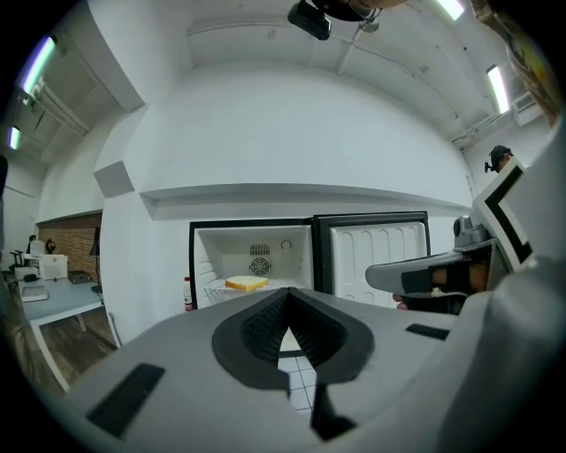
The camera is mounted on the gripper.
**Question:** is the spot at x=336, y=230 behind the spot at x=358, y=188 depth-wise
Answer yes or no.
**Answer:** No

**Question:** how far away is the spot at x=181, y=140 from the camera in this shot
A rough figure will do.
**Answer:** 63 centimeters

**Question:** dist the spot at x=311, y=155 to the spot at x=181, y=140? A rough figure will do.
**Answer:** 81 centimeters

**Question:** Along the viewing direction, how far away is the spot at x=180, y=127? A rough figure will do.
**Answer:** 63 centimeters

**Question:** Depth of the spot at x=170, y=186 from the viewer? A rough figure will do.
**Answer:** 59 centimeters

